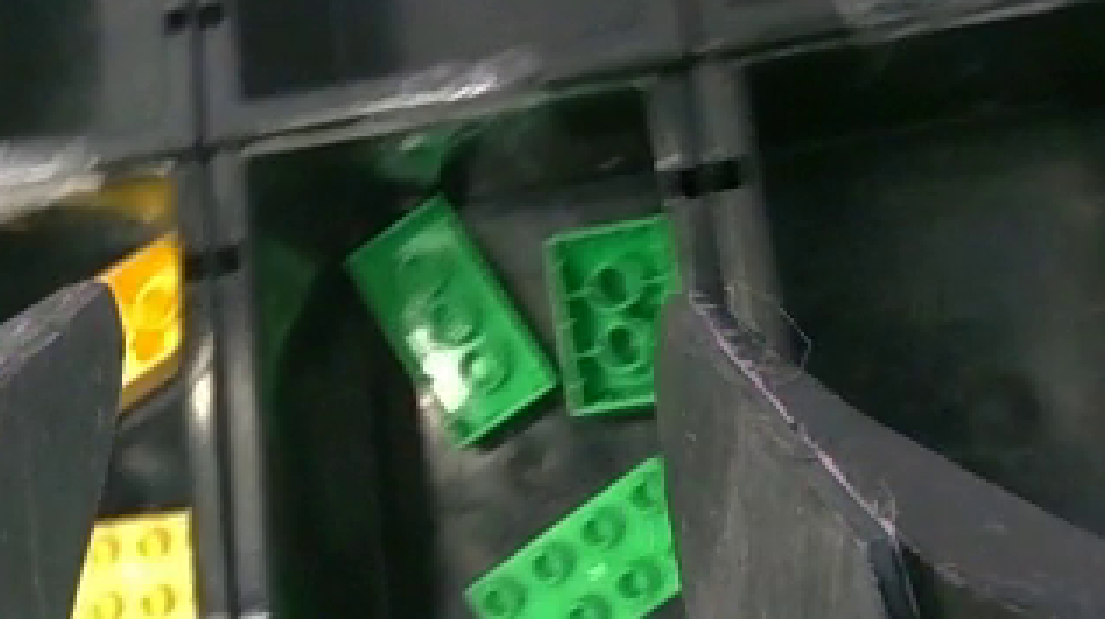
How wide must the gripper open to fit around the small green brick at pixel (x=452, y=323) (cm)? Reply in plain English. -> The small green brick at pixel (x=452, y=323) measures 3.3 cm across.
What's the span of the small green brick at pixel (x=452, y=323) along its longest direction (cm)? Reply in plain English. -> The longest measurement of the small green brick at pixel (x=452, y=323) is around 6.2 cm.
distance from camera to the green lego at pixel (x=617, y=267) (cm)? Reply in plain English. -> In camera coordinates, the green lego at pixel (x=617, y=267) has a depth of 36.0 cm.
